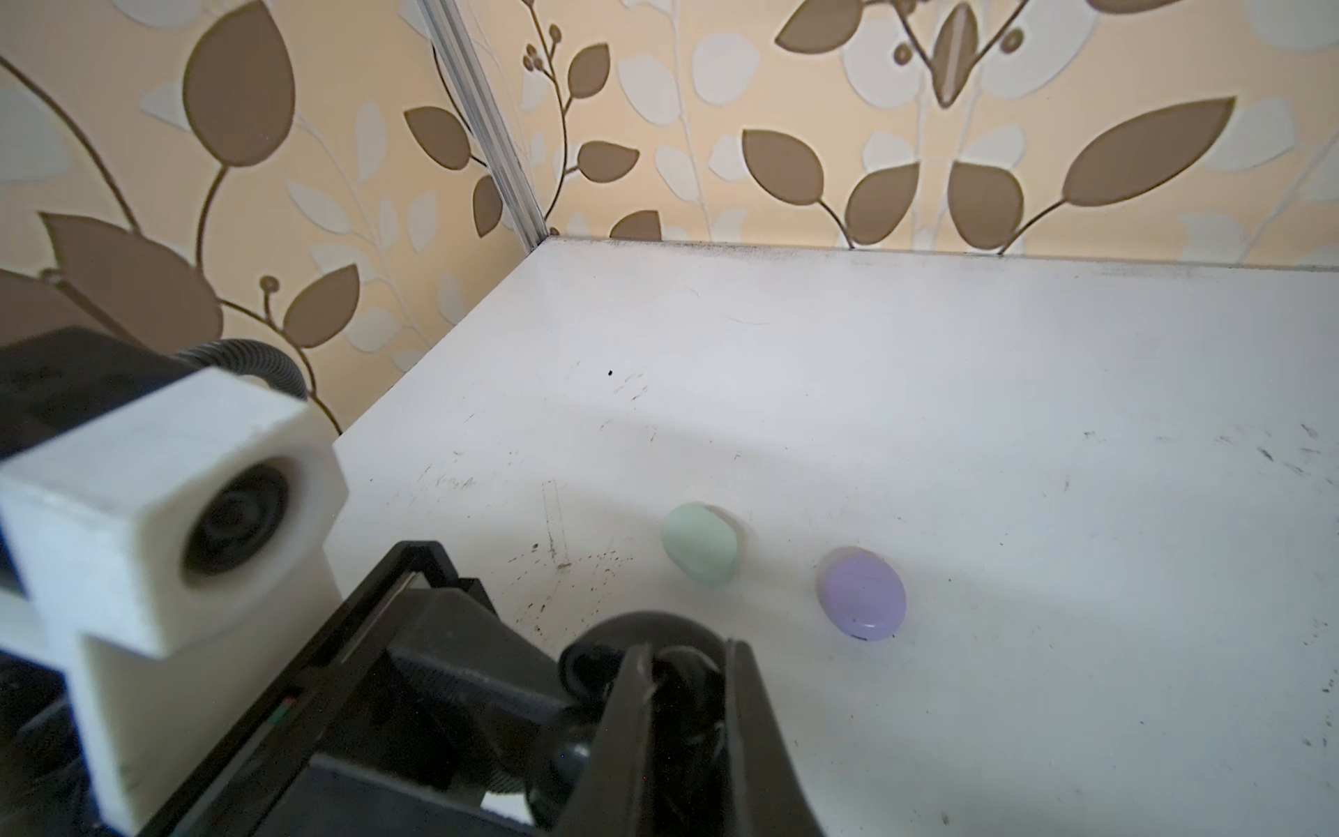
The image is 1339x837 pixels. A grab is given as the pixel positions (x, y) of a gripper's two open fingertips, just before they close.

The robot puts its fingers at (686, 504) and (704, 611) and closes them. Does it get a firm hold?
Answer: Yes

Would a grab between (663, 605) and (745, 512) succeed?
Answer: Yes

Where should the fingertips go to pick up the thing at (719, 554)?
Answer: [[670, 586], [729, 520]]

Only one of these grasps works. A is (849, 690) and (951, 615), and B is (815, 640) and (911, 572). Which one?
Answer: B

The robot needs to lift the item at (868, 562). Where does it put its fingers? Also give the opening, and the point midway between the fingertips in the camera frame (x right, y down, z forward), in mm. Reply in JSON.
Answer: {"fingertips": [[805, 585], [923, 621]], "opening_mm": 70, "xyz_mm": [111, 117, 297]}

